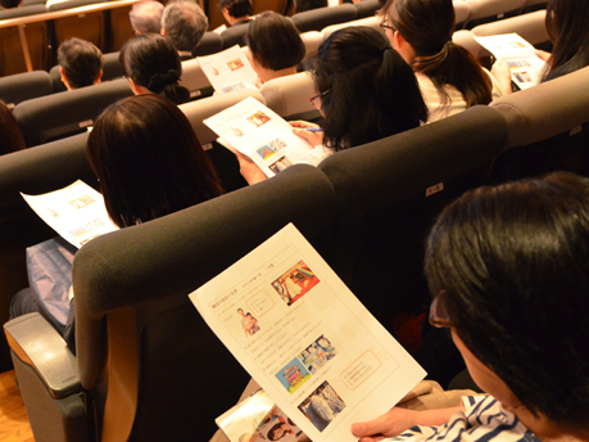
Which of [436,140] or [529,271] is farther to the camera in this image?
[436,140]

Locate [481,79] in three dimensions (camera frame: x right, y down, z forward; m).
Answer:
(0.63, -0.47, 2.01)

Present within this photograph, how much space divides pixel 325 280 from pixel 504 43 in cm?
180

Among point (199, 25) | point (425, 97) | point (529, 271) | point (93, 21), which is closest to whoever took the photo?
point (529, 271)

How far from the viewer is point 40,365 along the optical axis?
4.14 feet

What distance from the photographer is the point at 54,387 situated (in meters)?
1.22

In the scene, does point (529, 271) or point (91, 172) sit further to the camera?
point (91, 172)

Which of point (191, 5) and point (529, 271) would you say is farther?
point (191, 5)

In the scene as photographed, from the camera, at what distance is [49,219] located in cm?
148

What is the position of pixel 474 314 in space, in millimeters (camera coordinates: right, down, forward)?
(197, 102, 666)

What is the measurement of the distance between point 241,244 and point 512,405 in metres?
0.50

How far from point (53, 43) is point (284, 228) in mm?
4476

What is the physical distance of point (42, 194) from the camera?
5.16 feet

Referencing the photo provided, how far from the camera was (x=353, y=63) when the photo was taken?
1599mm

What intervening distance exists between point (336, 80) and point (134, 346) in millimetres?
890

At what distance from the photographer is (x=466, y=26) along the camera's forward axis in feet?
11.7

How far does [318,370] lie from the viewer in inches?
37.7

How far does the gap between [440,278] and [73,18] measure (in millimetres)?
4687

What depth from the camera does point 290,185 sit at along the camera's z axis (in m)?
1.12

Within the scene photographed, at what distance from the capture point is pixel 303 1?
400 centimetres

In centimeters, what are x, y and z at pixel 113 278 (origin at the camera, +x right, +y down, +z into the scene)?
(-27, 9, 92)

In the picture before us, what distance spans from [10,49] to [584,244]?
4.81 metres

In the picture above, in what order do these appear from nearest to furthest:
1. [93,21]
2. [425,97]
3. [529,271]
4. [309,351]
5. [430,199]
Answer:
[529,271]
[309,351]
[430,199]
[425,97]
[93,21]
